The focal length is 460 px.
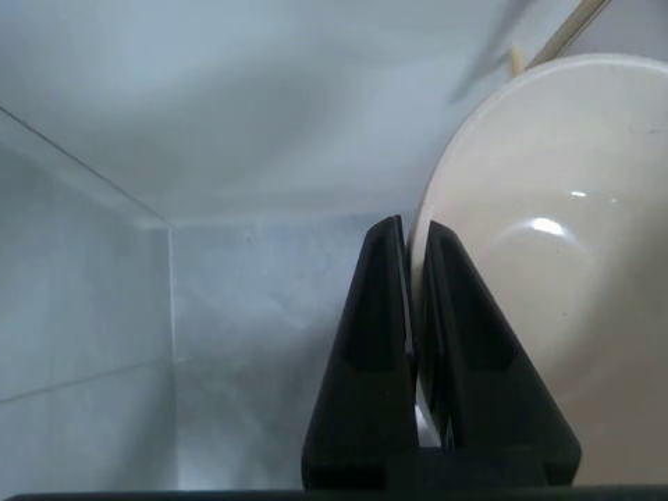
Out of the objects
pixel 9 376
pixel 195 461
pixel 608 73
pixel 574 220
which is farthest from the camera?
pixel 195 461

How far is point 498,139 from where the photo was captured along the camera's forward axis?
134 millimetres

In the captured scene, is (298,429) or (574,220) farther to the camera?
(298,429)

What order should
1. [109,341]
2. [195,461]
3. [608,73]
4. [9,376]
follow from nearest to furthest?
1. [608,73]
2. [9,376]
3. [109,341]
4. [195,461]

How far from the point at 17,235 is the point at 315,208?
14.19 inches

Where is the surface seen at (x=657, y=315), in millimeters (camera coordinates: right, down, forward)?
(115, 23, 150)

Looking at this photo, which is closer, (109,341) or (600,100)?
(600,100)

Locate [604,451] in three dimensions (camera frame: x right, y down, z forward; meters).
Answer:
(0.088, 0.065, 0.138)

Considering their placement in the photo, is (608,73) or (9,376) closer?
(608,73)

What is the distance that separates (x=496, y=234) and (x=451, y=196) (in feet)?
0.09

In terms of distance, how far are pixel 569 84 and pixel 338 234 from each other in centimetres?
72.5

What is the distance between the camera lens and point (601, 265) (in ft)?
0.52

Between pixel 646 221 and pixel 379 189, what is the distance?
1.528ft

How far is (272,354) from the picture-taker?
81.1 cm

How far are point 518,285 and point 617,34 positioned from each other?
0.49 m

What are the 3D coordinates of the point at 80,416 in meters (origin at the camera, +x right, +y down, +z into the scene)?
(-0.259, 0.171, 0.487)

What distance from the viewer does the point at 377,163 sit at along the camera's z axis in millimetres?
505

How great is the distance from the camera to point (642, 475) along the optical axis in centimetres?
13.0

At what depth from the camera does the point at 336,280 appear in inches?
32.96

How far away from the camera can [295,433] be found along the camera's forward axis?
2.610ft

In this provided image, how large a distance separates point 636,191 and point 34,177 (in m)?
0.46

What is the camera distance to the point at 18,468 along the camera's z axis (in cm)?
38.3

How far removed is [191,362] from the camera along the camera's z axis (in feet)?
2.62
